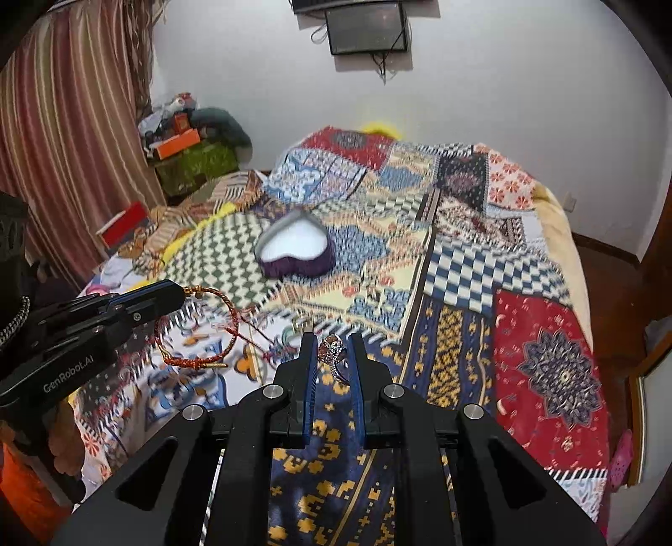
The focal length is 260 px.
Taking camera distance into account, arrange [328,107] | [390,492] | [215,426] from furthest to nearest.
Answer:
1. [328,107]
2. [390,492]
3. [215,426]

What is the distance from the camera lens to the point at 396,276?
0.27 meters

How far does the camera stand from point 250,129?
152.9cm

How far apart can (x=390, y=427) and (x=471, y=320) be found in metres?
0.21

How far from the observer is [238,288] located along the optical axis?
13.02 inches

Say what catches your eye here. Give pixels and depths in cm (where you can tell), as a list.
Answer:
- patchwork quilt (483, 273): 27.3 cm
- bracelet (224, 323)
- silver ring (334, 350)

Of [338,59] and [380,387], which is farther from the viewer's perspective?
[338,59]

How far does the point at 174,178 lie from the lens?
4.767ft

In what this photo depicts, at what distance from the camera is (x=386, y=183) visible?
1.963 feet

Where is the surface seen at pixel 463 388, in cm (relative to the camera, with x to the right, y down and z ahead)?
(10.4, 8.5, 16.6)

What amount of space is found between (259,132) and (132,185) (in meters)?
0.99

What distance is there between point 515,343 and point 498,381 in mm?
61

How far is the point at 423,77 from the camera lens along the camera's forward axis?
0.97 m

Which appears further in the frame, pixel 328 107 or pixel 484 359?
pixel 328 107

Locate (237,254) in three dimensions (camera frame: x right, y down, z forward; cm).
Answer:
(-13.6, -3.5, 37.7)

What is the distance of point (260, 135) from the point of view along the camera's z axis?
1549 mm

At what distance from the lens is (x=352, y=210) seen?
0.41 m

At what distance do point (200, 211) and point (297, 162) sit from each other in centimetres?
61.7
